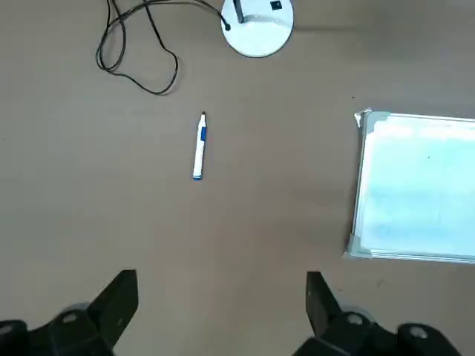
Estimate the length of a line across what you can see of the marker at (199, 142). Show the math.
Actual size ≈ 13.6 cm
Opposite edges: (196, 180), (203, 112)
Apparent size = √((203 − 196)² + (180 − 112)²) = 68 px
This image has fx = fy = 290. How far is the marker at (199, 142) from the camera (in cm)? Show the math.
Depth = focal length × actual size / apparent size = 290 × 13.6 / 68 = 58.0 cm
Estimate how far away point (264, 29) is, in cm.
54.9
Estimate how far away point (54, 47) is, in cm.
56.4
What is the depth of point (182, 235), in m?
0.60
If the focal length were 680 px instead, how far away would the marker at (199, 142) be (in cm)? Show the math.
Depth = focal length × actual size / apparent size = 680 × 13.6 / 68 = 136.0 cm
